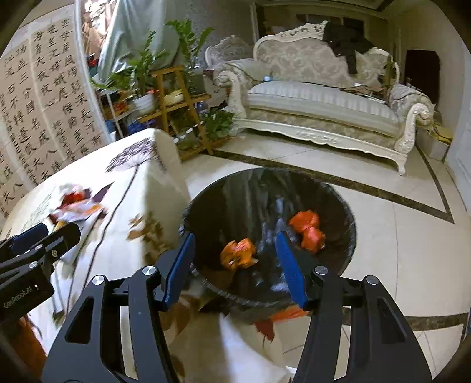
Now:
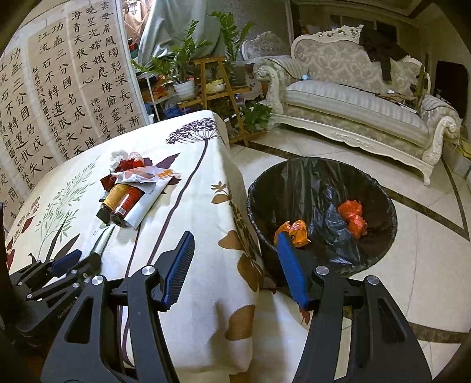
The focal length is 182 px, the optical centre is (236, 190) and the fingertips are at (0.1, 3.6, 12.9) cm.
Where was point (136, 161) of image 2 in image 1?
[76, 194]
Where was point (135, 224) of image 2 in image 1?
[70, 260]
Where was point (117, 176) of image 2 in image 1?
[56, 214]
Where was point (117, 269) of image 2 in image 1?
[62, 301]
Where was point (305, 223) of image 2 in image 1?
[251, 241]
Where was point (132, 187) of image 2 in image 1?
[68, 224]
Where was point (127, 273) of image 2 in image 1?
[68, 305]
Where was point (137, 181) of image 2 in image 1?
[67, 220]
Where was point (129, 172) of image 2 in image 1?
[63, 210]
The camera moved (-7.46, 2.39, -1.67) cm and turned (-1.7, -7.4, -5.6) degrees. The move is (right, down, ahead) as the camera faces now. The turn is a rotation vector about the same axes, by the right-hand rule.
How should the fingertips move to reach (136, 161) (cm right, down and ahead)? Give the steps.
Same point in image 1: (76, 194)
Lens distortion: too large to triangulate
Estimated depth ~ 27.2 cm
Right of the camera ~ -16.8 cm
Down from the camera ~ -4.9 cm
From the fingertips = (right, down, depth) - fingertips = (-16.8, -4.9, 27.2) - (0.1, 3.6, 12.9) = (-16.9, -8.5, 14.3) cm
If I closed now, would that point be between the fingertips? no
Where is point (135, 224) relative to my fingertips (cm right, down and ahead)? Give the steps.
Same point in image 1: (70, 260)
Lens distortion: too large to triangulate
Estimated depth ~ 18.1 cm
Right of the camera ~ -11.4 cm
Down from the camera ~ 3.9 cm
From the fingertips = (right, down, depth) - fingertips = (-11.4, 3.9, 18.1) - (0.1, 3.6, 12.9) = (-11.5, 0.3, 5.2) cm
If I closed now, would that point be between the fingertips? no
